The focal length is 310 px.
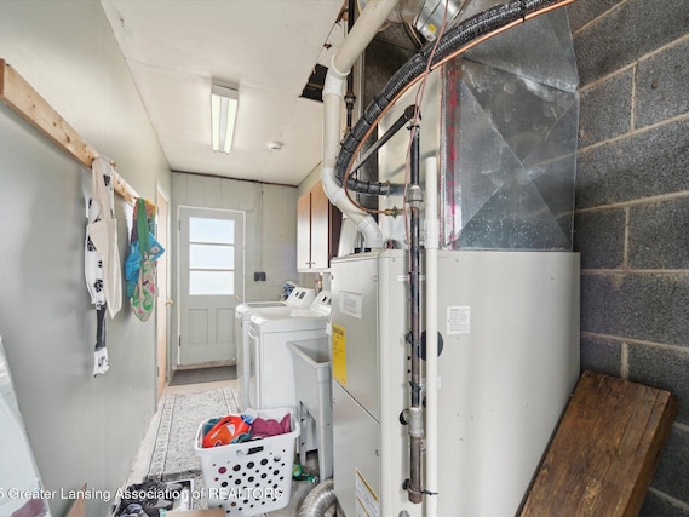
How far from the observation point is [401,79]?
1049mm

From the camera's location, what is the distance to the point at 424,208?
39.4 inches

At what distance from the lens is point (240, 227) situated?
4591 millimetres

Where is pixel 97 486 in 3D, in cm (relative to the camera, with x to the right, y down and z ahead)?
(-117, 108, 151)

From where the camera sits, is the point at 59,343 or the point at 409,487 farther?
the point at 59,343

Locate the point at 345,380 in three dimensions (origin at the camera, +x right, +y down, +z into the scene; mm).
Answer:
(9, 518, 1306)

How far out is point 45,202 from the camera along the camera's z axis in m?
1.13

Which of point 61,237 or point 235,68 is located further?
point 235,68

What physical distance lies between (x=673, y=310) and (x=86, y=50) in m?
2.65

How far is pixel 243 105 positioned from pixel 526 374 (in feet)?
8.85

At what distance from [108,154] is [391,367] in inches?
74.8

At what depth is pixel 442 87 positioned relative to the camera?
3.48 feet

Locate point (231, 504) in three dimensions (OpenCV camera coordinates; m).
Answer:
(-0.57, 1.27, 1.61)

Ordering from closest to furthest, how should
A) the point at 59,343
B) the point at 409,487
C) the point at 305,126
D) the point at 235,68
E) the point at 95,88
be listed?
the point at 409,487
the point at 59,343
the point at 95,88
the point at 235,68
the point at 305,126

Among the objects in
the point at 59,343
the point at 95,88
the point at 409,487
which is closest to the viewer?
the point at 409,487

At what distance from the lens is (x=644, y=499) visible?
1.10m

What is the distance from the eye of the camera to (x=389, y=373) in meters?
1.00

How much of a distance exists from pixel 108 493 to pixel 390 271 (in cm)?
191

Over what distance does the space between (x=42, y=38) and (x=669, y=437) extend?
2.61m

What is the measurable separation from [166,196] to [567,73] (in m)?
3.92

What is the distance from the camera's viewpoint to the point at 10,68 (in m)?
0.89

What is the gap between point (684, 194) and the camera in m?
1.01

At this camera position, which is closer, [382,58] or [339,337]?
[339,337]
